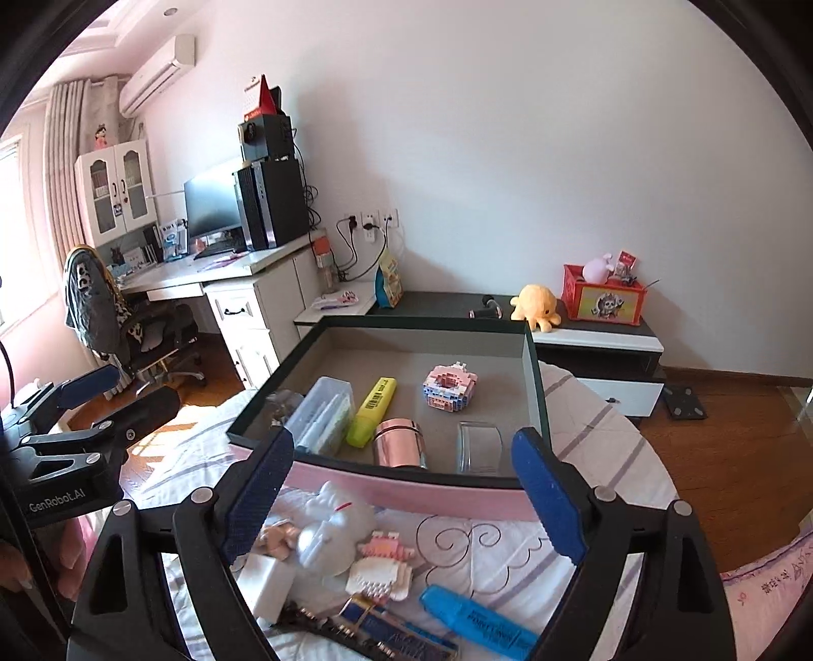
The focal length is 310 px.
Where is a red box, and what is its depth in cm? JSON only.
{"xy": [611, 301], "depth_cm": 100.1}
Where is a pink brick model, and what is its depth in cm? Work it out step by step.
Position in the image: (450, 384)
Opposite edges: (426, 378), (472, 392)
Apparent size = sqrt((472 - 426)**2 + (392 - 378)**2) = 48 px
True size ~ 5.2 cm
Depth = focal length * true size / apparent size = 310 * 5.2 / 48 = 33.6 cm
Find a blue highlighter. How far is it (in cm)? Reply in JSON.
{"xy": [467, 613], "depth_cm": 14.4}
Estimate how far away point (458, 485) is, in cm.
20.1
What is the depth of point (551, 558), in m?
0.176
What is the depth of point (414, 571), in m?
0.189
